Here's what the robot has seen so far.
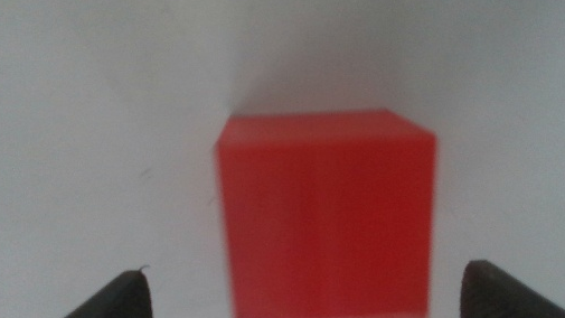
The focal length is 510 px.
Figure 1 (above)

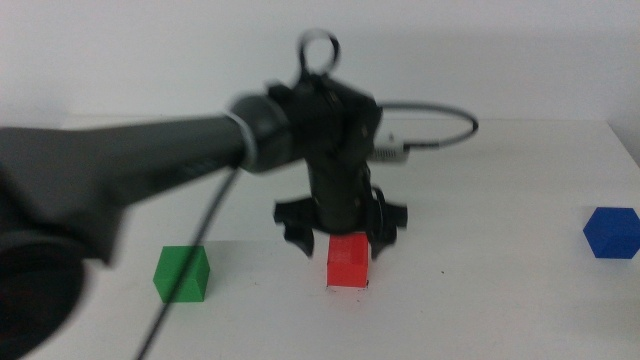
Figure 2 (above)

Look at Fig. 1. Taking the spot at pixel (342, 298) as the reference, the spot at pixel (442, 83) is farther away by 2.3cm.
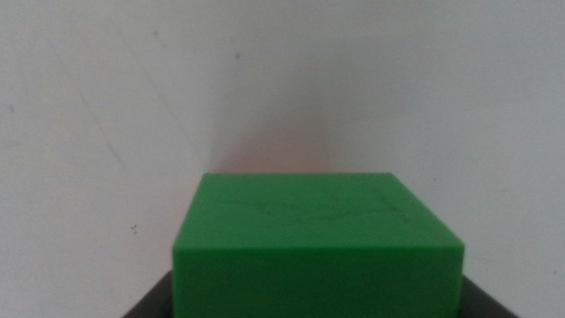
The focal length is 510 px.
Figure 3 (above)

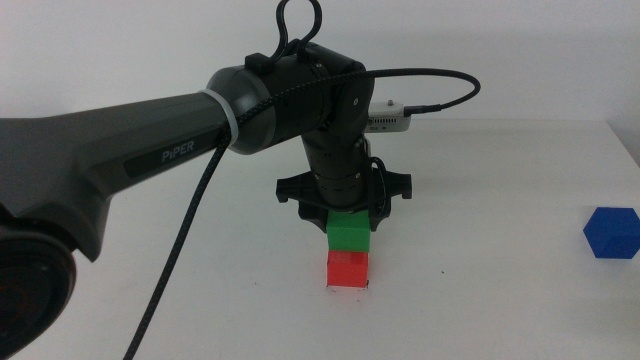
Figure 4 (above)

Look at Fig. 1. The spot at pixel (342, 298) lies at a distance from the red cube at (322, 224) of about 2.3cm.
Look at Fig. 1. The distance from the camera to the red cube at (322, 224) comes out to 13.7cm.
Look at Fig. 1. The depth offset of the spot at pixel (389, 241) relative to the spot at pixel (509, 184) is -3.2cm.
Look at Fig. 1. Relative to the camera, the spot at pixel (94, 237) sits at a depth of 17.8cm.
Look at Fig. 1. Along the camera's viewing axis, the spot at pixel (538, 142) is 17.0cm out.
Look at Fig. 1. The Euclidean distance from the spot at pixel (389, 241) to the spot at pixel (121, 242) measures 9.5cm.
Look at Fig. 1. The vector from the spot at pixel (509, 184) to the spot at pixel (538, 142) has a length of 1.7cm.
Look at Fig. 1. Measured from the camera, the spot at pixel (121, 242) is 18.0cm away.
